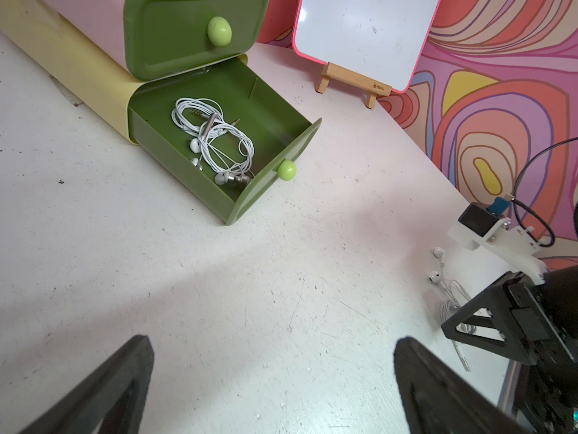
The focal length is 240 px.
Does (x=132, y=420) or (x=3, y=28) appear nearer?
(x=132, y=420)

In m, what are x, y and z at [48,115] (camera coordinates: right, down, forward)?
(-0.242, -0.096, 0.232)

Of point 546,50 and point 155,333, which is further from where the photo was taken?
point 546,50

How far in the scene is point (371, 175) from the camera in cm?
45.1

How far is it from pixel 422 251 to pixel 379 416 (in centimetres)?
24.3

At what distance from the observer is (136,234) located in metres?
0.214

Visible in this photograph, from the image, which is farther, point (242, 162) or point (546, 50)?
point (546, 50)

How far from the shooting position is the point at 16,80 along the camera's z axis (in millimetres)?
235

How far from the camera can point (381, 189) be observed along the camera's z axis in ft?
1.442

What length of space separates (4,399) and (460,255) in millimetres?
558

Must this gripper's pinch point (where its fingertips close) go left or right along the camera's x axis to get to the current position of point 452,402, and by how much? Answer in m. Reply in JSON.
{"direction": "right", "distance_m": 0.048}

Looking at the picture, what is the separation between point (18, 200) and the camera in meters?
0.186

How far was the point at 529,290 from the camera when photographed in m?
0.239

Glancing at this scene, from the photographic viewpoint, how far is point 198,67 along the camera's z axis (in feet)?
0.822

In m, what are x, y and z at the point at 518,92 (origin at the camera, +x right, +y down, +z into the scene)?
(0.483, -0.247, 0.528)

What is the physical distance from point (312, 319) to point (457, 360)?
20.6 cm

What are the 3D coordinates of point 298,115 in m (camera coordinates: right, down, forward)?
(0.014, -0.143, 0.364)

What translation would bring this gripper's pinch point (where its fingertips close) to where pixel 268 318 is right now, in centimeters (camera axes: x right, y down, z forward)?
(-1.6, 4.0, 13.4)

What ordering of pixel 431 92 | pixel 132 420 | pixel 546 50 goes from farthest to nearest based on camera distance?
pixel 431 92 → pixel 546 50 → pixel 132 420

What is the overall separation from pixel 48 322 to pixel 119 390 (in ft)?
0.459

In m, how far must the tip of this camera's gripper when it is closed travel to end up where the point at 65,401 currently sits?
0.065

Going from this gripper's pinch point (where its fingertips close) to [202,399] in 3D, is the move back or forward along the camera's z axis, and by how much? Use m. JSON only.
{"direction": "forward", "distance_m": 0.081}

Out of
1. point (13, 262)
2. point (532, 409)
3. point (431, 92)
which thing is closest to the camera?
point (13, 262)

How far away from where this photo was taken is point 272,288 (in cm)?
24.7

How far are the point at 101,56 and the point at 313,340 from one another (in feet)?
1.011

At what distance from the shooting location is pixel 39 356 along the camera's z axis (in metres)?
0.150

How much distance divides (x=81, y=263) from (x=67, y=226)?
3.4 cm
